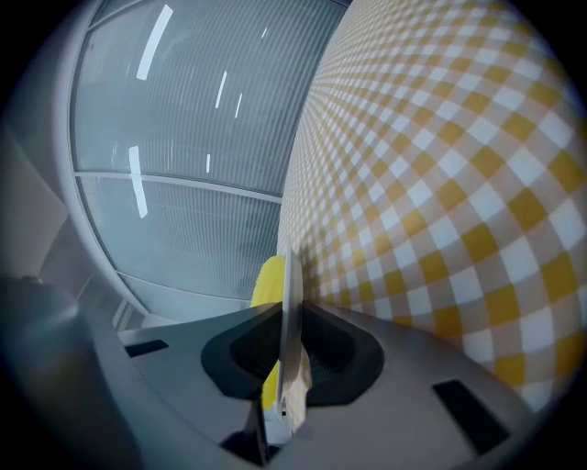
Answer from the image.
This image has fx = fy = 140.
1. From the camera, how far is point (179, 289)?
1.051 m
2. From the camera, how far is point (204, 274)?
0.958 m
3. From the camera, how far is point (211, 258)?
0.872 m
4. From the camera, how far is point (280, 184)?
0.648 m
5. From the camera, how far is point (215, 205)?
0.663 m
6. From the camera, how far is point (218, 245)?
0.819 m
